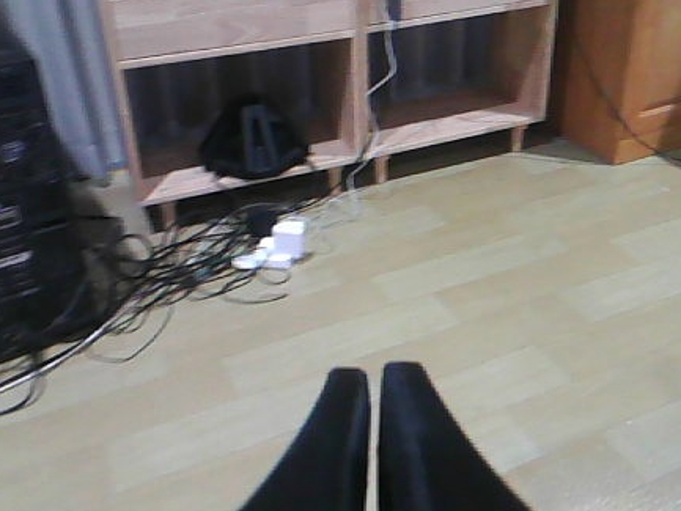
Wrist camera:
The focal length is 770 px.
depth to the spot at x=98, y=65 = 2.099 m.
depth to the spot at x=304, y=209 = 2.037 m.
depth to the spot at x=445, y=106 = 2.324 m.
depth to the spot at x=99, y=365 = 1.545 m.
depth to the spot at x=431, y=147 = 2.328 m.
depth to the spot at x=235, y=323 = 1.642 m.
